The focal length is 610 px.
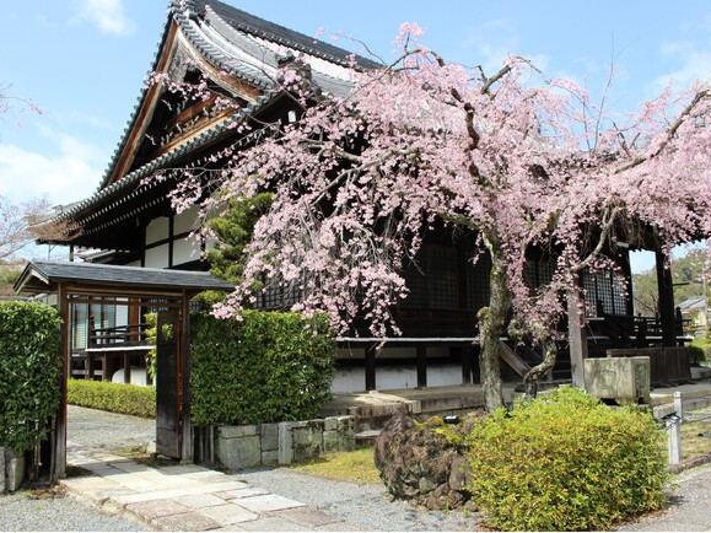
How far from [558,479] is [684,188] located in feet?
17.6

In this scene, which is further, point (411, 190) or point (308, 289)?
point (308, 289)

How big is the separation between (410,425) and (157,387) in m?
4.24

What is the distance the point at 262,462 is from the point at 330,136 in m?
4.79

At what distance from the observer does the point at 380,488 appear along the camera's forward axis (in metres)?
7.35

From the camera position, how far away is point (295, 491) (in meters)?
7.30

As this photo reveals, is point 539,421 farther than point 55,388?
No

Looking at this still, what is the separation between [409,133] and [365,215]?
136cm

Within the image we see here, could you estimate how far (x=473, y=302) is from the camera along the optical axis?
14424 millimetres

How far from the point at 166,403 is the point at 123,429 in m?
3.91

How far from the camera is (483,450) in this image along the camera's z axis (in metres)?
5.88

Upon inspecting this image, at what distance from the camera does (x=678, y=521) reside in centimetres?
574

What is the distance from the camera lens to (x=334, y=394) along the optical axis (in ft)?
38.0

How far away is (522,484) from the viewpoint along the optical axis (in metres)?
5.45

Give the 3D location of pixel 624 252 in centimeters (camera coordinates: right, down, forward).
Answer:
(827, -44, 1894)

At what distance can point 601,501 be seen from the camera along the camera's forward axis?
5571 millimetres

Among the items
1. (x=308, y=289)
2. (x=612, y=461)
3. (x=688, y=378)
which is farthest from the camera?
(x=688, y=378)

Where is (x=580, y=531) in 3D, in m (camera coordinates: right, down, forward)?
(1.98, 2.33, 5.43)

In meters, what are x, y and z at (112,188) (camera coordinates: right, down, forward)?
(-5.41, -1.74, 13.61)

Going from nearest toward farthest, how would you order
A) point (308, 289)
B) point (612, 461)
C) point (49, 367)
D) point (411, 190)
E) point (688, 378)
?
point (612, 461) < point (49, 367) < point (411, 190) < point (308, 289) < point (688, 378)

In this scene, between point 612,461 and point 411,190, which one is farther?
point 411,190

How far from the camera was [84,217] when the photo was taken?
51.5 feet

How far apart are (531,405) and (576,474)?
1162 mm
